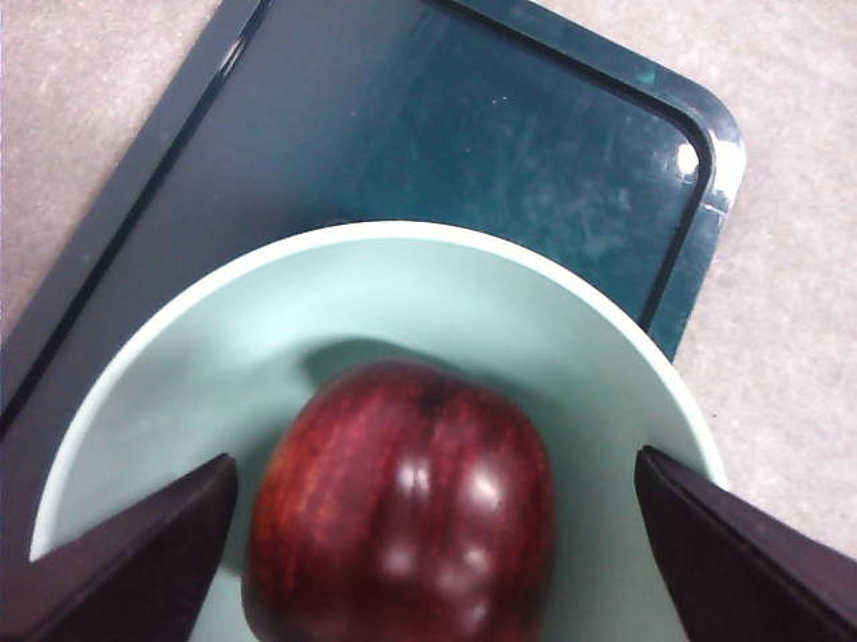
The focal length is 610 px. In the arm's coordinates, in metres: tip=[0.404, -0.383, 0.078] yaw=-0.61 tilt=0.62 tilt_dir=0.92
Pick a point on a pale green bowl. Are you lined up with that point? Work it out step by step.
Pale green bowl: pixel (403, 240)
Where the gripper would land if it went straight down: (443, 467)
Error right in the image: about -0.007 m
Error up in the image: about 0.044 m
Image right, in the arm's axes = (cos(yaw), sin(yaw)) = (cos(-0.61), sin(-0.61)) = (0.820, -0.573)
Image up, in the arm's axes = (-sin(yaw), cos(yaw)) = (0.573, 0.820)
Move = error right * image right + error up * image up = -0.007 * (0.820, -0.573) + 0.044 * (0.573, 0.820) = (0.019, 0.040) m
Goal = tip + move = (0.404, -0.383) + (0.019, 0.040) = (0.423, -0.343) m
Length of the move = sqrt(0.019^2 + 0.040^2) = 0.044 m
Lined up (within 0.02 m)? 0.044 >= 0.02, so no
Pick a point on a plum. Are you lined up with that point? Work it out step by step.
Plum: pixel (403, 508)
Where the gripper would land if it went straight down: (443, 467)
Error right in the image: about -0.007 m
Error up in the image: about -0.007 m
Image right, in the arm's axes = (cos(yaw), sin(yaw)) = (cos(-0.61), sin(-0.61)) = (0.820, -0.573)
Image up, in the arm's axes = (-sin(yaw), cos(yaw)) = (0.573, 0.820)
Move = error right * image right + error up * image up = -0.007 * (0.820, -0.573) + (-0.007) * (0.573, 0.820) = (-0.010, -0.002) m
Goal = tip + move = (0.404, -0.383) + (-0.010, -0.002) = (0.394, -0.385) m
Length of the move = sqrt((-0.010)^2 + (-0.002)^2) = 0.010 m
Lined up (within 0.02 m)? 0.010 < 0.02, so yes
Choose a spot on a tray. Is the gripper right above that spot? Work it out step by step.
Tray: pixel (469, 121)
Where the gripper would land if it went straight down: (443, 467)
Error right in the image: about 0.010 m
Error up in the image: about 0.105 m
Image right, in the arm's axes = (cos(yaw), sin(yaw)) = (cos(-0.61), sin(-0.61)) = (0.820, -0.573)
Image up, in the arm's axes = (-sin(yaw), cos(yaw)) = (0.573, 0.820)
Move = error right * image right + error up * image up = 0.010 * (0.820, -0.573) + 0.105 * (0.573, 0.820) = (0.068, 0.080) m
Goal = tip + move = (0.404, -0.383) + (0.068, 0.080) = (0.472, -0.303) m
Length of the move = sqrt(0.068^2 + 0.080^2) = 0.105 m
Lined up (within 0.02 m)? 0.105 >= 0.02, so no
